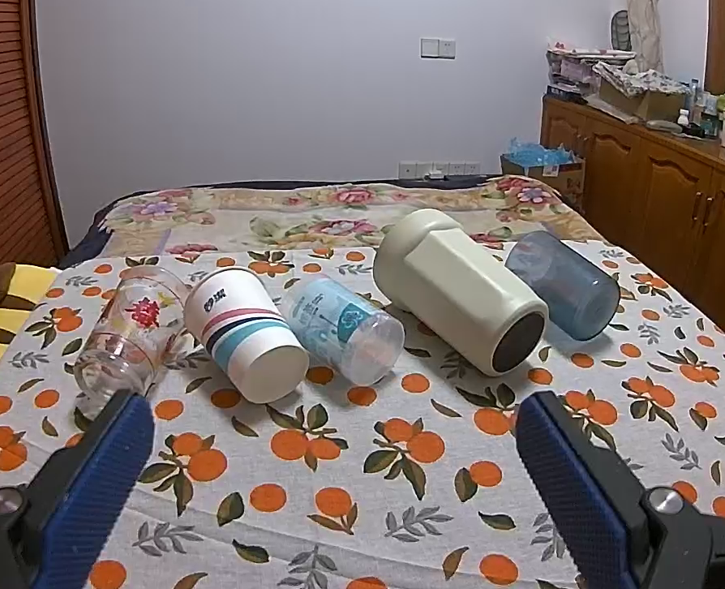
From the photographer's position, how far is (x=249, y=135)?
7.093 ft

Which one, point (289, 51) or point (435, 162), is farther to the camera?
point (435, 162)

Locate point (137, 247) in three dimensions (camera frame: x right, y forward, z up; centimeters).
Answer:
(-53.3, 109.3, 10.7)

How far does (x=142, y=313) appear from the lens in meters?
0.326

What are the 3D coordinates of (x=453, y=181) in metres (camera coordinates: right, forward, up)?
(0.309, 1.624, 0.376)

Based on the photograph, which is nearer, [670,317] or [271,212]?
[670,317]

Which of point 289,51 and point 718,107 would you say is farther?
point 289,51

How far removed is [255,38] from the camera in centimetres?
194.3

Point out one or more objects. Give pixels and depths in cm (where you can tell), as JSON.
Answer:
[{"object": "flowered bed", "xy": [341, 208], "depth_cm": 140.1}, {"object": "blue-grey cup", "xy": [564, 281], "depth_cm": 40.3}, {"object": "clear blue-print cup", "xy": [345, 330]}, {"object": "wooden cabinet", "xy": [715, 208], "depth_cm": 131.8}, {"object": "clear flowered glass", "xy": [130, 326]}, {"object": "white striped cup", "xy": [248, 334], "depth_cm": 31.7}]

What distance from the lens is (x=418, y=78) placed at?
217.5 centimetres

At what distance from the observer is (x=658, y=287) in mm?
499

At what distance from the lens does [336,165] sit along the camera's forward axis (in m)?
2.319

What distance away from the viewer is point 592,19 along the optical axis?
7.017 ft

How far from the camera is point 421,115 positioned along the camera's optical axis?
227.0 centimetres

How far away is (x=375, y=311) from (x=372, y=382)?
0.174 ft

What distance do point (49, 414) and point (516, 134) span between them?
8.224 ft

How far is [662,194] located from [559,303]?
154.1cm

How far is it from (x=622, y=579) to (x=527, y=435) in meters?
0.050
